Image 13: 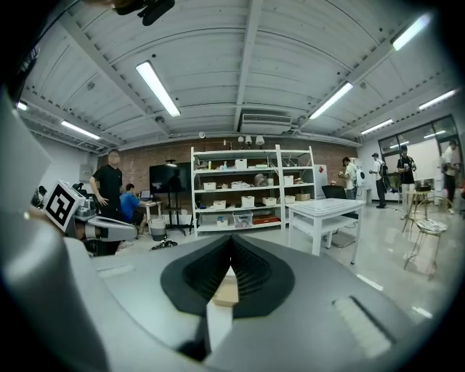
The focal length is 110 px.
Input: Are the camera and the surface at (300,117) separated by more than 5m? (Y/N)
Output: N
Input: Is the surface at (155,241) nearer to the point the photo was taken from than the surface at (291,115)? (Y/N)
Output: Y
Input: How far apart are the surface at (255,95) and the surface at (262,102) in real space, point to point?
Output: Close to 0.29m.
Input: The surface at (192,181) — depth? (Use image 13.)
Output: Looks like 2.34m.
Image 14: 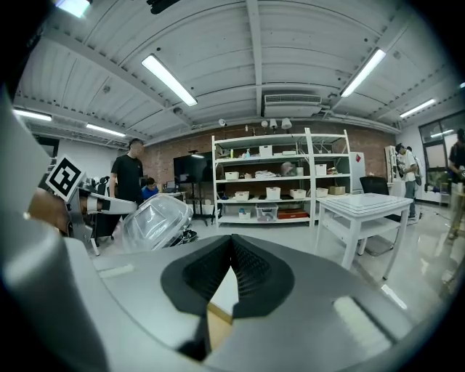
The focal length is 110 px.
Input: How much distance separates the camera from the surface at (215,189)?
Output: About 2.34m from the camera.
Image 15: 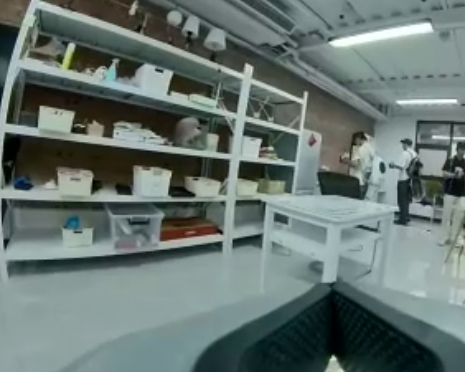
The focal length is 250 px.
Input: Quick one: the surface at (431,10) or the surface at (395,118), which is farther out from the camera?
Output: The surface at (395,118) lies farther out.
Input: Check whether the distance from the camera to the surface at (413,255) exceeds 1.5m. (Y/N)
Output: Y
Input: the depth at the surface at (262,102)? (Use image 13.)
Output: Its depth is about 2.20m.
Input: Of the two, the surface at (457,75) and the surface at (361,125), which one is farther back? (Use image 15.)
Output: I think the surface at (361,125).
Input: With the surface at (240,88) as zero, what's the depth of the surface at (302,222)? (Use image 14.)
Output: I'd say 0.36m.
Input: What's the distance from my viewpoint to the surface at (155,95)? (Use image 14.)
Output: It's about 1.71m away.
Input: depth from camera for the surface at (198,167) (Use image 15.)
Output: Close to 3.18m.
